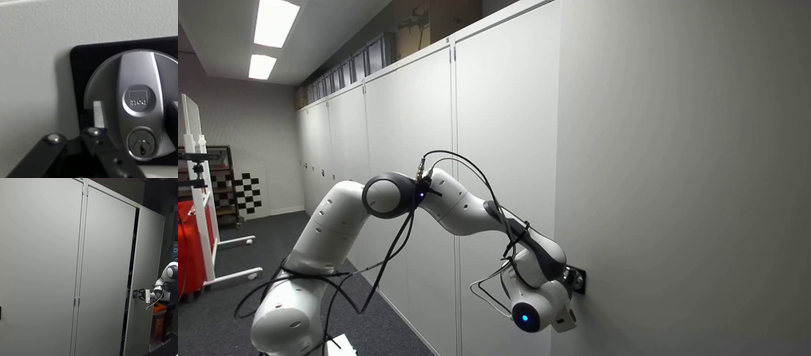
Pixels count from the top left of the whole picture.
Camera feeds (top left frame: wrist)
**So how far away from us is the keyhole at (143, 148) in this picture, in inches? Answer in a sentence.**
The keyhole at (143, 148) lies at roughly 6.8 inches from the camera.

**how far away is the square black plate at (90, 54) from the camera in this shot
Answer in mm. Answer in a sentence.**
Along the camera's viewing axis, the square black plate at (90, 54) is 185 millimeters out.

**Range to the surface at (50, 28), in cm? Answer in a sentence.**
The surface at (50, 28) lies at roughly 18.7 centimeters from the camera.

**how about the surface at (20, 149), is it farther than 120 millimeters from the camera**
yes

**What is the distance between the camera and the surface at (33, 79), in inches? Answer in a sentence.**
The surface at (33, 79) is at a depth of 7.8 inches.

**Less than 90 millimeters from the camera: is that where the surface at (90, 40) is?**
no

